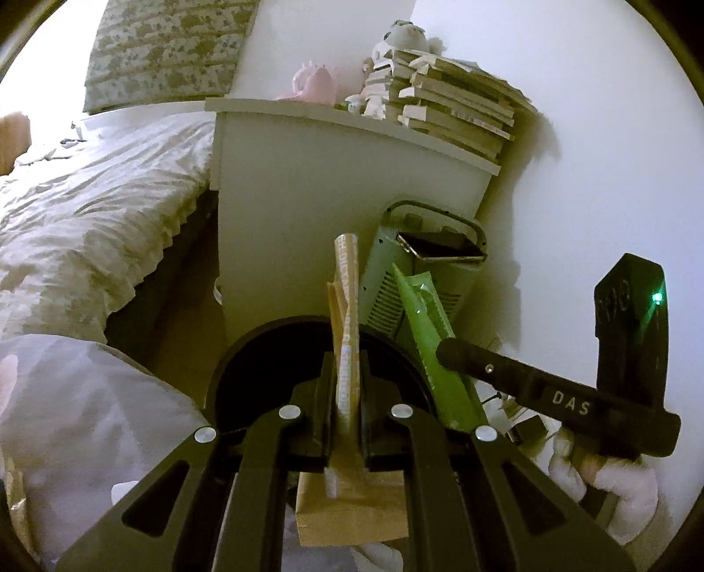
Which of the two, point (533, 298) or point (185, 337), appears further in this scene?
point (185, 337)

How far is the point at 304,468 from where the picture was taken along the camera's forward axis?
0.219 ft

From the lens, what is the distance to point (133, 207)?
0.53m

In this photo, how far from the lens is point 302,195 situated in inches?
19.06

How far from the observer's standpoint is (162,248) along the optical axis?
65.0 centimetres

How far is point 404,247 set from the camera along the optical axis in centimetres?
40.5

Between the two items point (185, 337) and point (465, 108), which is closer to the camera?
point (465, 108)

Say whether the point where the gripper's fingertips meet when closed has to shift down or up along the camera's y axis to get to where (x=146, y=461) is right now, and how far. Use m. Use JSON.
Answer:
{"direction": "down", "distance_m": 0.078}

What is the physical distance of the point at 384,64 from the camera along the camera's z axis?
51.6cm

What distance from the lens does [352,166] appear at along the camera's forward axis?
0.46m

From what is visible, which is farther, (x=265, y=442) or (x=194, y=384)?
(x=194, y=384)

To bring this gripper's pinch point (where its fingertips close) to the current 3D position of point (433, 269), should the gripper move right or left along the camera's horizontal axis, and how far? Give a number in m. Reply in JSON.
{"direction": "right", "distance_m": 0.141}

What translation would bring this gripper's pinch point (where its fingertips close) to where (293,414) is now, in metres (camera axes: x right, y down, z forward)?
(-0.016, 0.003, -0.052)

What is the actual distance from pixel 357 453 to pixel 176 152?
4.045 feet

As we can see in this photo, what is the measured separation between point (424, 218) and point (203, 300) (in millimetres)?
832

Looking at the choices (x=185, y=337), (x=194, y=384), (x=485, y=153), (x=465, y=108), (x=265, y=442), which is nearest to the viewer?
(x=265, y=442)

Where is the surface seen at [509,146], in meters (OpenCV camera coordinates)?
(0.373, -0.336, 0.467)

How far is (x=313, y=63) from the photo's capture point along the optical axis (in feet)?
3.51

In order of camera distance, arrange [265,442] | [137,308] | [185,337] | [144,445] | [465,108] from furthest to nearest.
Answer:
1. [185,337]
2. [137,308]
3. [465,108]
4. [144,445]
5. [265,442]

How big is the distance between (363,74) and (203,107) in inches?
36.71

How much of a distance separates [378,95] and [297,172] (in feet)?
1.22

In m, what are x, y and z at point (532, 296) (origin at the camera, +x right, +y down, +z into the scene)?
(0.363, 0.006, 0.439)

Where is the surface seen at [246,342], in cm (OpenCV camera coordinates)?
(-12.0, 5.9, 30.6)

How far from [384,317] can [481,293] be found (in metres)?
0.27

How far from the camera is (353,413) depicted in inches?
3.38

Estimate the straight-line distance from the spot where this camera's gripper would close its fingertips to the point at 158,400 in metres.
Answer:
0.16

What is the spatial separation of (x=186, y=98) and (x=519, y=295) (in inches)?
72.33
